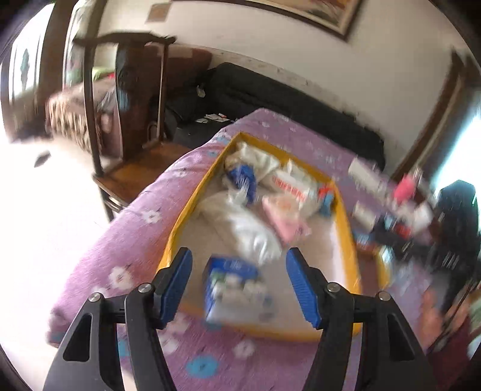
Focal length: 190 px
The real-world length of the white plastic bag at (243, 231) comes to approximately 0.10 m.
Along the camera's viewing axis, the yellow tray at (348, 249) is 0.24 m out.
A string stretched from the white plastic bag at (243, 231) to the yellow tray at (348, 249) would measure 0.17 m.
In the comparison between the purple cloth at (204, 358) and the white plastic bag at (243, 231), the closer to the camera is the purple cloth.
The real-world width of the white plastic bag at (243, 231) is close to 0.05 m.
